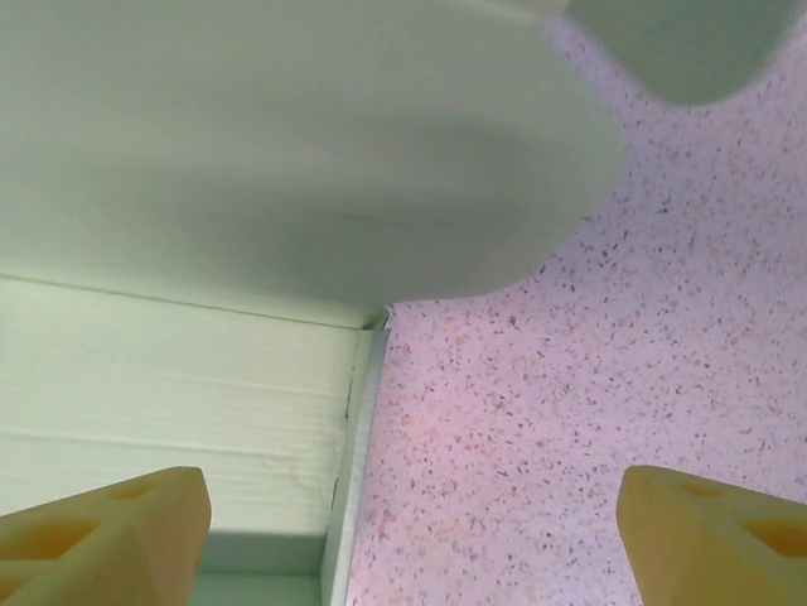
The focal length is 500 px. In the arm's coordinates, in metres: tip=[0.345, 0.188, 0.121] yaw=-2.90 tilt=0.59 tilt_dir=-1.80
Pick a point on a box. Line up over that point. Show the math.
Box: pixel (245, 176)
Going straight down, the gripper lands at: (332, 409)
Error right in the picture ≈ -0.031 m
Error up in the picture ≈ 0.065 m
Picture right, in the arm's axes = (cos(yaw), sin(yaw)) = (cos(-2.90), sin(-2.90)) = (-0.971, -0.239)
Picture up, in the arm's axes = (-sin(yaw), cos(yaw)) = (0.239, -0.971)
Move = error right · picture right + error up · picture up = -0.031 · (-0.971, -0.239) + 0.065 · (0.239, -0.971) = (0.046, -0.056) m
Goal = tip + move = (0.345, 0.188) + (0.046, -0.056) = (0.391, 0.132) m
Length of the move = √(0.046² + (-0.056)²) = 0.072 m
Already lined up (within 0.02 m)? 0.072 ≥ 0.02, so no
